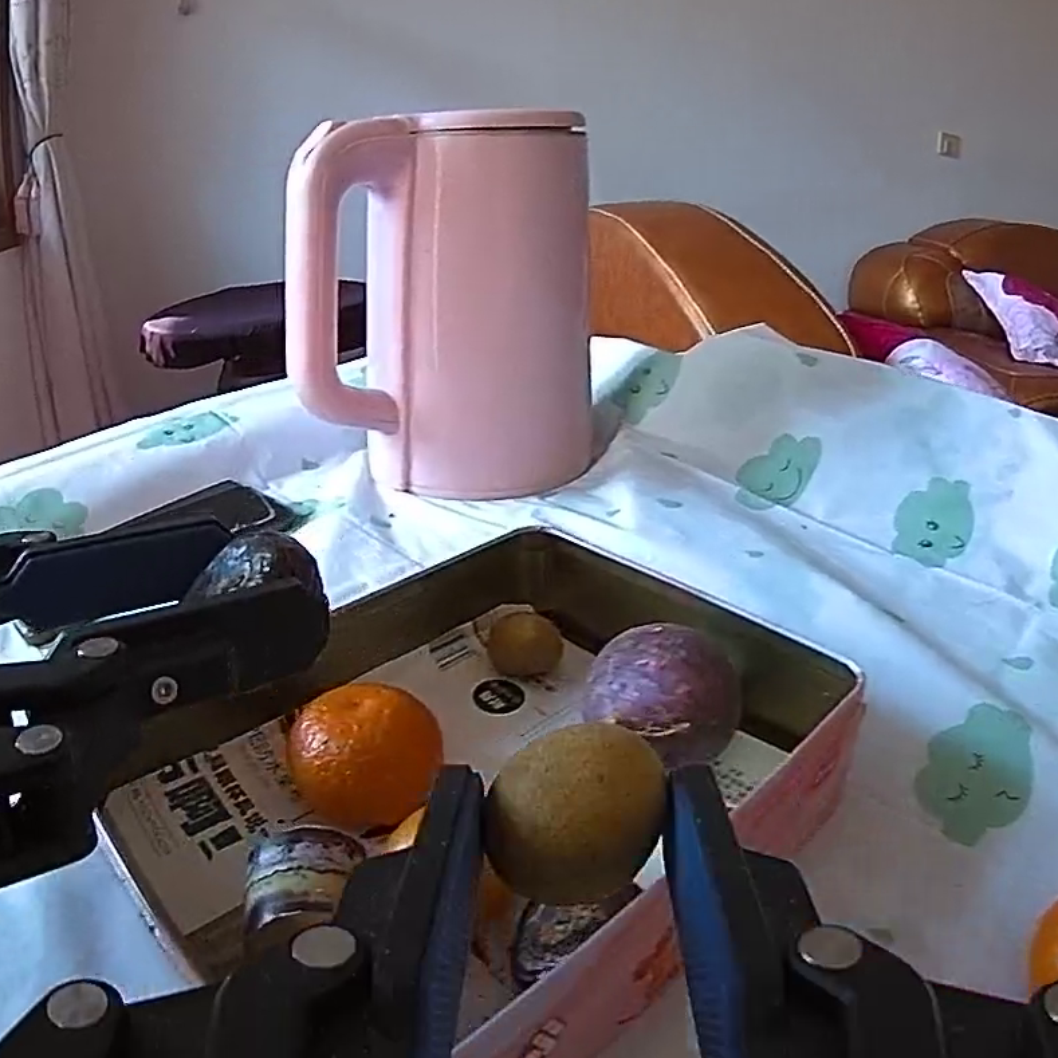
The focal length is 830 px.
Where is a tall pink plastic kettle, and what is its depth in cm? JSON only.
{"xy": [478, 299], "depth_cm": 41.3}
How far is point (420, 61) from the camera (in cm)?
199.3
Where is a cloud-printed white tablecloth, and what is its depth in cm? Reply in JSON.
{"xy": [1027, 621], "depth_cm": 34.8}
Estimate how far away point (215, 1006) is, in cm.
6.8
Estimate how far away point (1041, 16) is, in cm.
221.3
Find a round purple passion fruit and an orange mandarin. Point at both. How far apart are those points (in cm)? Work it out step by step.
Round purple passion fruit: at (665, 695), depth ≈ 23.8 cm
Orange mandarin: at (364, 751), depth ≈ 22.6 cm
Offset across the image ≈ 8.8 cm
Depth offset = 23.8 - 22.6 = 1.2 cm
Total distance = sqrt(offset across the image^2 + depth offset^2) = sqrt(8.8^2 + 1.2^2) = 8.9 cm
